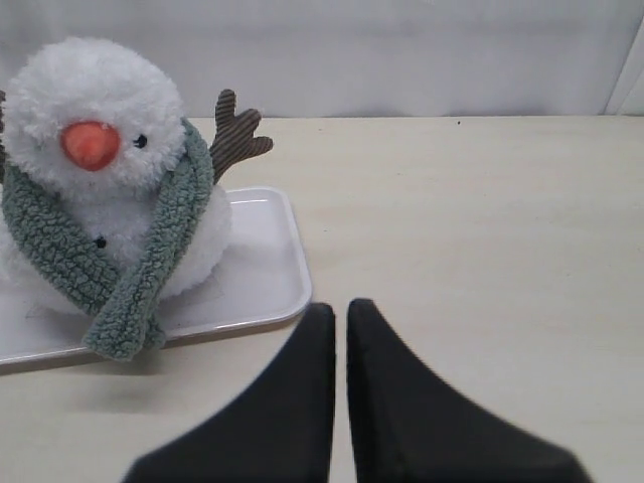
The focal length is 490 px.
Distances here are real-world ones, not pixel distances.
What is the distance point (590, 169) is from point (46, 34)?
696 mm

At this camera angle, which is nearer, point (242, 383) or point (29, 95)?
point (29, 95)

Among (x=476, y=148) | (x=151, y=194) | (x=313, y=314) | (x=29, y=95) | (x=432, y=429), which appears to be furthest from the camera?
(x=476, y=148)

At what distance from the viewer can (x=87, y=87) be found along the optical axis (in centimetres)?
28.0

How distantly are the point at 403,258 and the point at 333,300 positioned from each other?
83 mm

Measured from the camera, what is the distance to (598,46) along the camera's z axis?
0.65m

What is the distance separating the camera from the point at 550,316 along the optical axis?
0.38 meters

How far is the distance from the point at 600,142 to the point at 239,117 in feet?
1.60

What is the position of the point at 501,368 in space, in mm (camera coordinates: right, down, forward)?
(123, 100, 340)

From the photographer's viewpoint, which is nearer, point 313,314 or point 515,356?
point 313,314

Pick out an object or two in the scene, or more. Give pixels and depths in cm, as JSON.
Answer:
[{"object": "green scarf", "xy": [152, 273], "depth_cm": 29.8}, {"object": "plush snowman", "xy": [96, 121], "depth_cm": 28.5}, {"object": "tray", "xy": [263, 273], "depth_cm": 42.1}]

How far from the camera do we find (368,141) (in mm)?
644

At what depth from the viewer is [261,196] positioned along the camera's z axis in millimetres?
523

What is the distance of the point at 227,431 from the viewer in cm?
6.4

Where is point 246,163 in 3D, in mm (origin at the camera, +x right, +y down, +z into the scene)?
(-90, -69, 592)

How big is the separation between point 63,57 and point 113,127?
0.05 m

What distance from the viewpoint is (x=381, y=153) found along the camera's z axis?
61.3cm

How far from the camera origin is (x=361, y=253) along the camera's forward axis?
44.7cm
